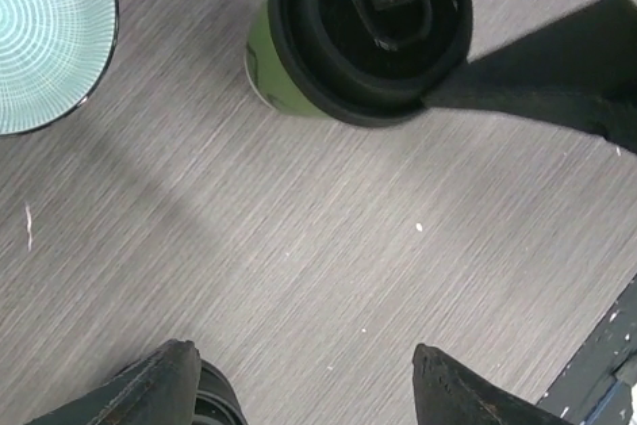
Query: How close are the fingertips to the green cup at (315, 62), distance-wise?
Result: approximately 11.9 centimetres
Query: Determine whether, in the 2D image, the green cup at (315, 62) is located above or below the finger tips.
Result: above
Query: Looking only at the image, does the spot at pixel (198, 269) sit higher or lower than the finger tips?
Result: higher
